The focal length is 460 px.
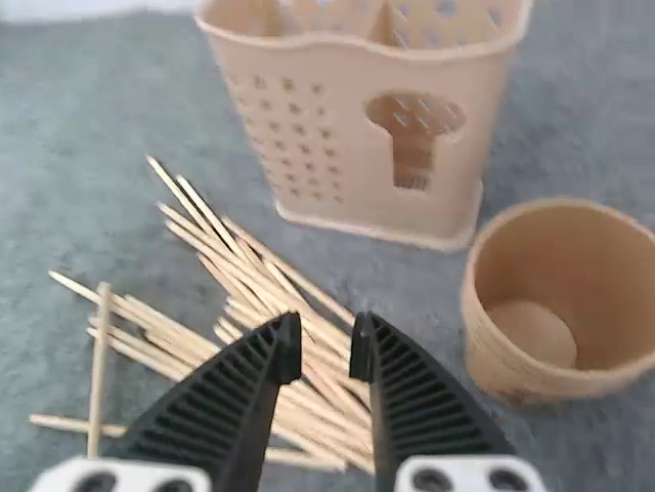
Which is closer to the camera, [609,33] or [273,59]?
[273,59]

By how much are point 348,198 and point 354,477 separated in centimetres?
16.1

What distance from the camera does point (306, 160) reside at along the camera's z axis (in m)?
0.272

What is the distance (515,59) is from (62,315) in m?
0.407

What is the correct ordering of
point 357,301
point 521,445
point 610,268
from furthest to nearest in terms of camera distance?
point 357,301 > point 521,445 > point 610,268

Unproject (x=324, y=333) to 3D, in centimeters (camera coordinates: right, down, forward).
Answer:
(-0.8, 5.3, 28.1)

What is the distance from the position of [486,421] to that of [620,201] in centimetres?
28.2

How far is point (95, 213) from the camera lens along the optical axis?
0.368 meters

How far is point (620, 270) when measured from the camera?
7.69 inches

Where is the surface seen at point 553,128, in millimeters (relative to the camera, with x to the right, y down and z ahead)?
(164, -89, 351)

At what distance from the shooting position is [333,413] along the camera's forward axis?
0.256 metres

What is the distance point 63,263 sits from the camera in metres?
0.346

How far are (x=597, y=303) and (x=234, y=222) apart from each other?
240 mm

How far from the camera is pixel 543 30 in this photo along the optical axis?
1.346 feet

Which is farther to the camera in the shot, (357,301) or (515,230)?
(357,301)

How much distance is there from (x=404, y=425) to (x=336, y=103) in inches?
6.66

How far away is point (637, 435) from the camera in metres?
0.240

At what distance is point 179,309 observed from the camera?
314 millimetres

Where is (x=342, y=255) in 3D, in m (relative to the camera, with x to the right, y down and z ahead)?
(0.003, 0.006, 0.318)

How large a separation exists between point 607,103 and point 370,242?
0.713 feet

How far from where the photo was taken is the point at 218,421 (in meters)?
0.088

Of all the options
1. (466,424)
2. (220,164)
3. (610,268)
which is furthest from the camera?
(220,164)

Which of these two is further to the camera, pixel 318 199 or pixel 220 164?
pixel 220 164
